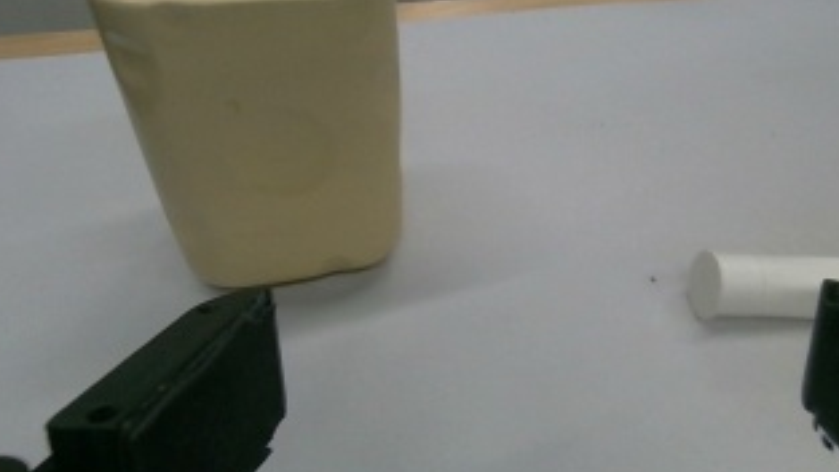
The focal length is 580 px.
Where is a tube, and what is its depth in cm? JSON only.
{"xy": [800, 282], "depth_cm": 22.2}
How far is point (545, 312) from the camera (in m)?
0.229
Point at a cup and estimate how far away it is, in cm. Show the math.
Location: (250, 113)
Endpoints: (132, 120), (400, 120)
Apparent size = 400 − 132 = 268 px
Real size ≈ 8.0 cm
Depth = focal length × real size ÷ apparent size = 580 × 8.0 ÷ 268 = 17.3 cm
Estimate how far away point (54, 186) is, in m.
0.264
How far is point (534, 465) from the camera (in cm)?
18.2
